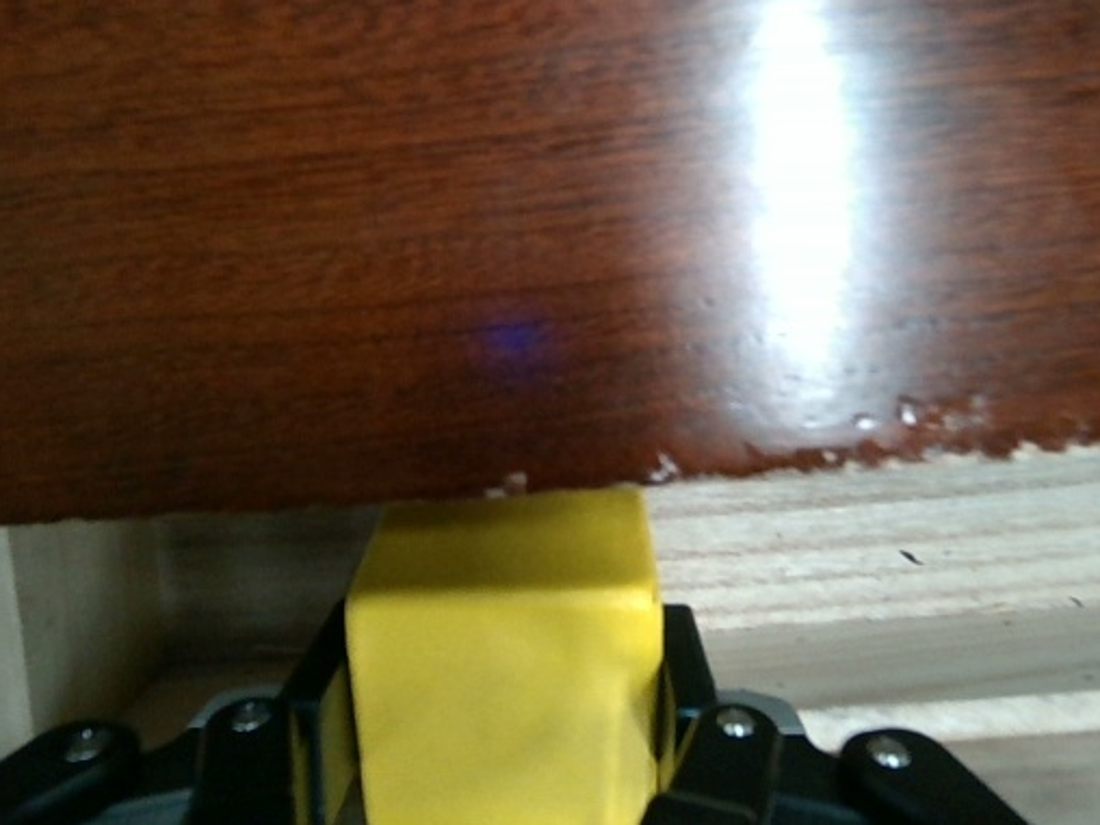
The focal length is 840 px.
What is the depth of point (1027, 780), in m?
0.155
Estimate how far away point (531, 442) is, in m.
0.111
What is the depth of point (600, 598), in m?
0.129
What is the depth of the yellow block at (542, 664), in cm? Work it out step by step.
True size ≈ 4.8 cm
Edges: (352, 669), (660, 662)
Size in the image = √((660 - 352)² + (669 - 662)²) = 308 px
Distance from the camera = focal length × true size / size in the image = 840 × 4.8 / 308 = 13.1 cm
